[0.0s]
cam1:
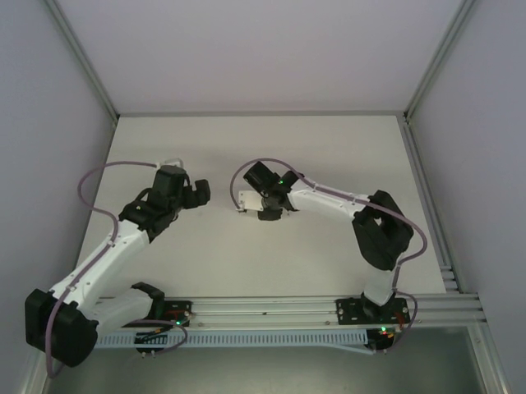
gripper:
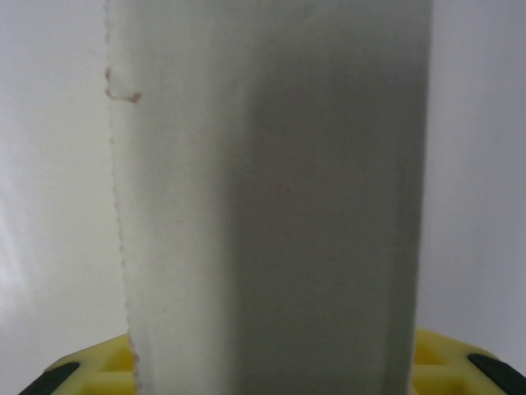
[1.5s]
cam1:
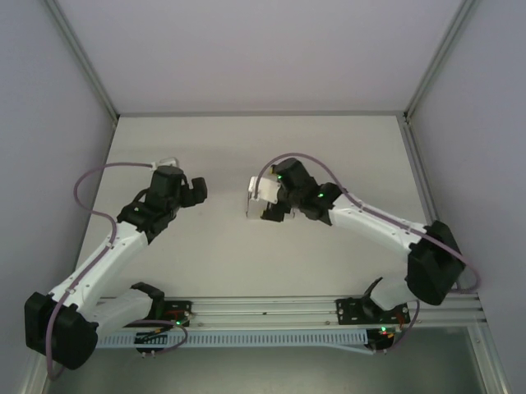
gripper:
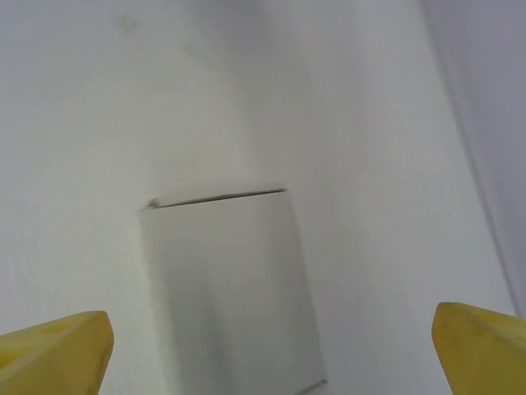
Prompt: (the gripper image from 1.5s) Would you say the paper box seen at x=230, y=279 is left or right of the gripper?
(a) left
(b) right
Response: a

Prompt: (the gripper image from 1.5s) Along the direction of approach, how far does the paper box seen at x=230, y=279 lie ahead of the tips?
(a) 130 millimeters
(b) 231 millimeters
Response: a

